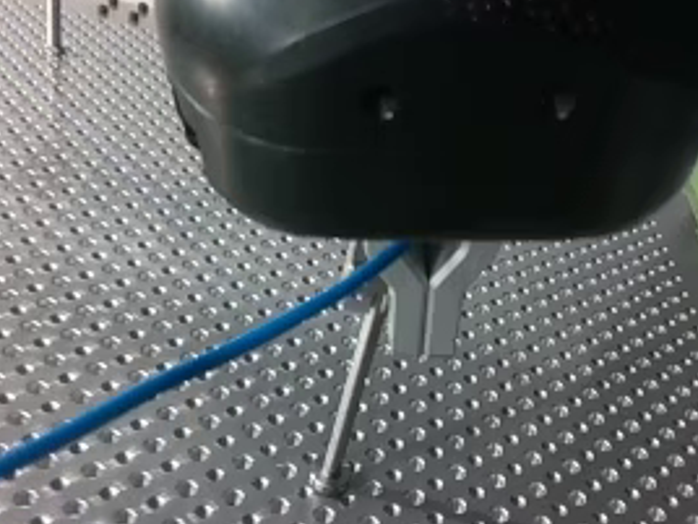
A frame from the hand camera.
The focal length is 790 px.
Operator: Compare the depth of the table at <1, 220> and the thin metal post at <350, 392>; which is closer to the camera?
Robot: thin metal post
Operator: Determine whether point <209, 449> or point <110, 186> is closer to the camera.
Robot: point <209, 449>
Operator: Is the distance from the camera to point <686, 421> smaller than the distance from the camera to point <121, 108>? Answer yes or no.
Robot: yes
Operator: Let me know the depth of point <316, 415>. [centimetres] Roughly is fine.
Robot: 39
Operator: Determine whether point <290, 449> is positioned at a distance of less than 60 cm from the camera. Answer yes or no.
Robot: yes
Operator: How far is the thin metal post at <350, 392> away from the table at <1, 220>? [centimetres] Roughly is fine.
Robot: 26
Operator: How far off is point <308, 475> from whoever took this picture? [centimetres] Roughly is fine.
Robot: 36
